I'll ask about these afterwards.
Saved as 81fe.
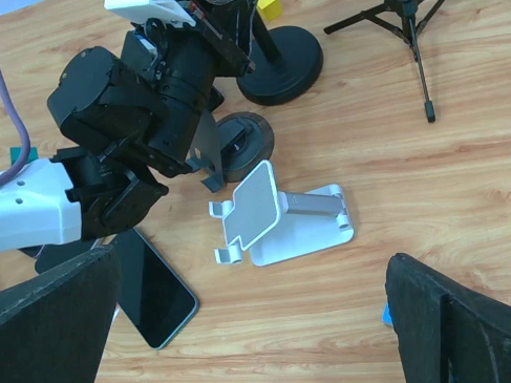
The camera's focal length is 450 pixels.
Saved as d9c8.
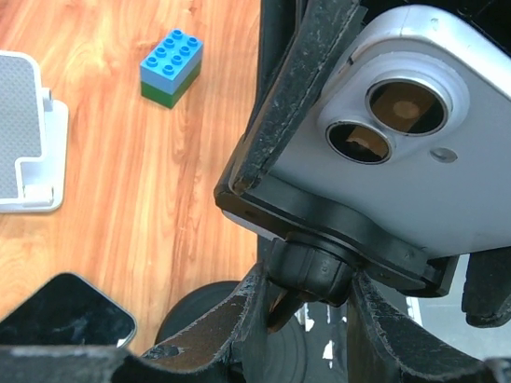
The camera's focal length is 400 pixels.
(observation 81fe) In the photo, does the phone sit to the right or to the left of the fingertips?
Left
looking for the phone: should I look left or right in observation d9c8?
Right
